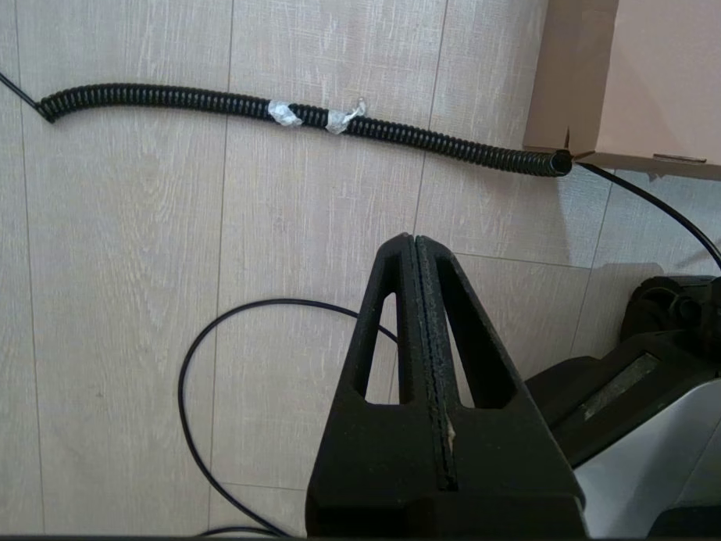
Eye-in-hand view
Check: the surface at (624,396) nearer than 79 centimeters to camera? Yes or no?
Yes
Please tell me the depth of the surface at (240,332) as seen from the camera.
Approximately 56.0 centimeters
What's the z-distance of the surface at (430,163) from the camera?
Approximately 51.2 centimeters
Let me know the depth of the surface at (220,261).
Approximately 54.1 centimeters
